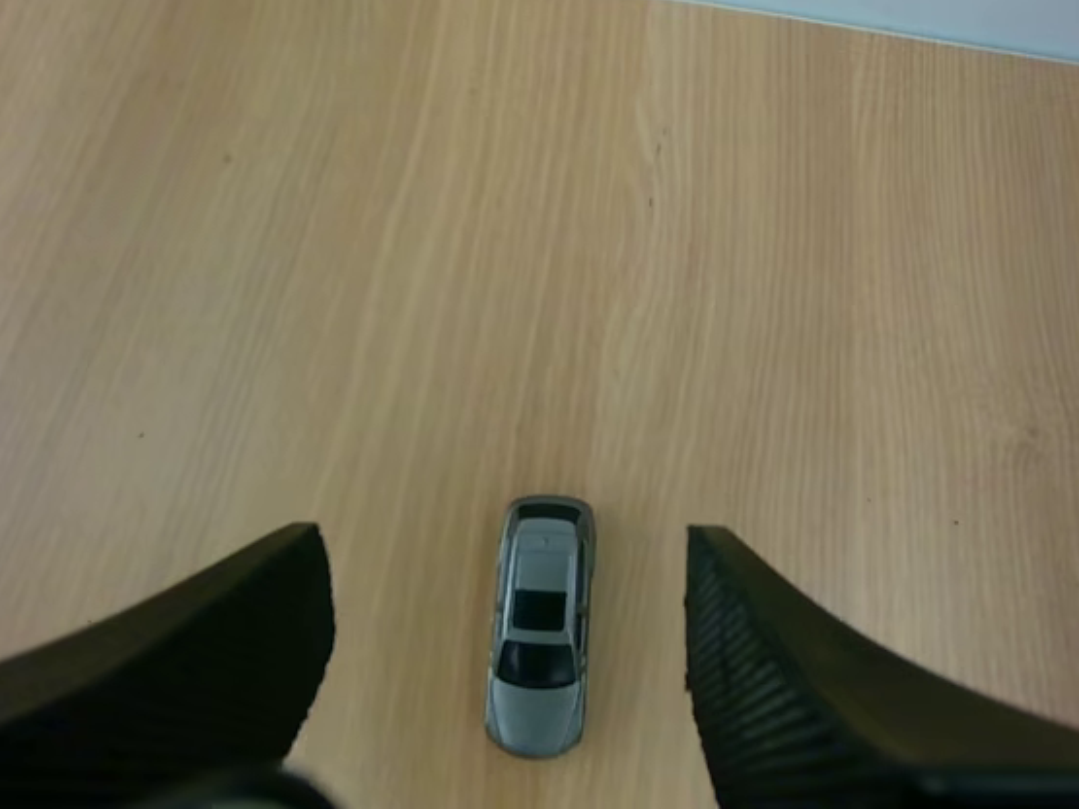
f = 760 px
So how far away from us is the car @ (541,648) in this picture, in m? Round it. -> 0.19
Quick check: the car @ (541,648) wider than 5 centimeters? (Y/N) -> N
